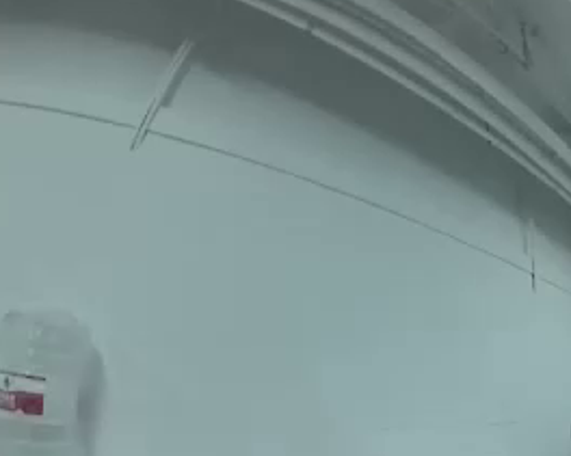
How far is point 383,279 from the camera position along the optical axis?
1.448 m

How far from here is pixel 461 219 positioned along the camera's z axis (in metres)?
1.800

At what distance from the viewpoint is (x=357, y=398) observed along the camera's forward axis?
3.856ft

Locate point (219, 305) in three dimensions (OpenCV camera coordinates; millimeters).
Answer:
(-246, 272, 1198)

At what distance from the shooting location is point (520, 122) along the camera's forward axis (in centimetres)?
160.0

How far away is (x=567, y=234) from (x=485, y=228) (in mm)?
1335

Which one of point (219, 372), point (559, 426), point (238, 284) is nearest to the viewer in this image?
point (219, 372)

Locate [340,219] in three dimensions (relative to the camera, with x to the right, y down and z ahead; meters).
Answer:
(0.247, -0.044, 1.511)

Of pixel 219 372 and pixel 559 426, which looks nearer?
pixel 219 372

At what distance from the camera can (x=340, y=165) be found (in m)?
1.647

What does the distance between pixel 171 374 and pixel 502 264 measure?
1.947 meters

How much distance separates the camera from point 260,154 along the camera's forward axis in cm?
152.3

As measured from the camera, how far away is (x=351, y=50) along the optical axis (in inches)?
59.23

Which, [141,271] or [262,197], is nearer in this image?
[141,271]

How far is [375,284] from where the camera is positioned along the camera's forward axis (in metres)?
1.425

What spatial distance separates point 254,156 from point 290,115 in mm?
332

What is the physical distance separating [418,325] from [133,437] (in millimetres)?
1265

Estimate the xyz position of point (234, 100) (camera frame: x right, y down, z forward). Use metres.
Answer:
(-0.248, -0.595, 1.608)

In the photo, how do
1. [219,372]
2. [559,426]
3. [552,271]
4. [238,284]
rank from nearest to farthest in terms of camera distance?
[219,372]
[238,284]
[559,426]
[552,271]

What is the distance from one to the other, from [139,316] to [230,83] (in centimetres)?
113.2

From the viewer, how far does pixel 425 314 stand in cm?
144.0

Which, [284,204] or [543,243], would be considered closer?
[284,204]

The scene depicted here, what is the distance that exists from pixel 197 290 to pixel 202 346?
20.1 centimetres
